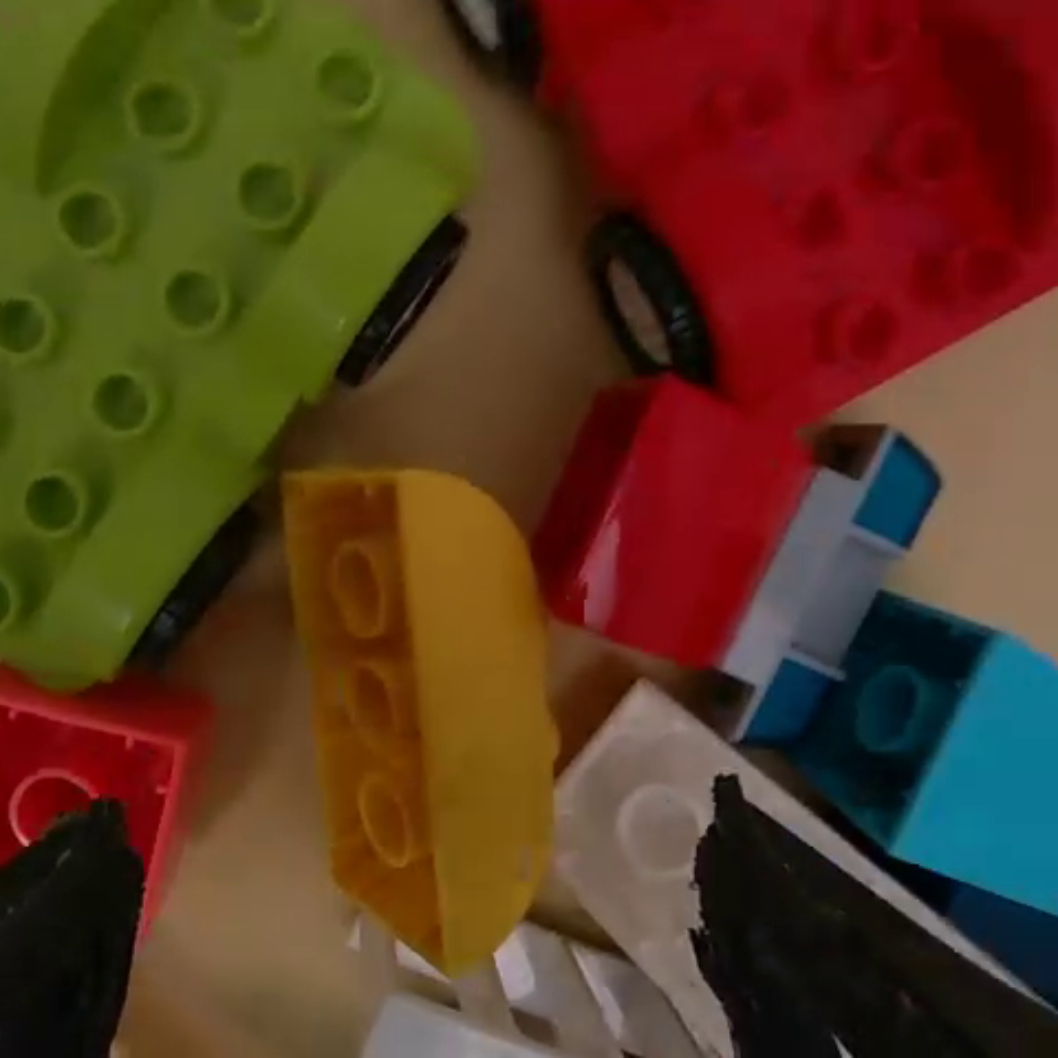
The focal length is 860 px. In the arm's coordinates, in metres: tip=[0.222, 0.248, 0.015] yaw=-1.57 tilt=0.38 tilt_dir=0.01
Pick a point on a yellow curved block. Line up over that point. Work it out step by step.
Yellow curved block: at (446, 706)
Where the gripper would land: (413, 820)
Offset right in the picture ≈ 0.004 m
Offset up in the picture ≈ 0.014 m
Picture right, in the arm's axes = (cos(yaw), sin(yaw)) = (cos(-1.57), sin(-1.57)) = (0.001, -1.000)
Picture up, in the arm's axes = (-sin(yaw), cos(yaw)) = (1.000, 0.001)
Move = offset right × picture right + offset up × picture up = 0.004 × (0.001, -1.000) + 0.014 × (1.000, 0.001) = (0.014, -0.004) m
New position = tip + move = (0.222, 0.248) + (0.014, -0.004) = (0.236, 0.244) m
Length of the move = √(0.014² + (-0.004)²) = 0.015 m
Lined up before moving (within 0.02 m)? 0.015 < 0.02, so yes
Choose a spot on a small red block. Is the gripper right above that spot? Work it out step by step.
Small red block: at (60, 785)
Where the gripper would land: (413, 820)
Offset right in the picture ≈ -0.050 m
Offset up in the picture ≈ -0.003 m
Picture right, in the arm's axes = (cos(yaw), sin(yaw)) = (cos(-1.57), sin(-1.57)) = (0.001, -1.000)
Picture up, in the arm's axes = (-sin(yaw), cos(yaw)) = (1.000, 0.001)
Move = offset right × picture right + offset up × picture up = -0.050 × (0.001, -1.000) + (-0.003) × (1.000, 0.001) = (-0.003, 0.050) m
New position = tip + move = (0.222, 0.248) + (-0.003, 0.050) = (0.219, 0.298) m
Length of the move = √((-0.003)² + 0.050²) = 0.050 m
Lined up (within 0.02 m)? 0.050 ≥ 0.02, so no
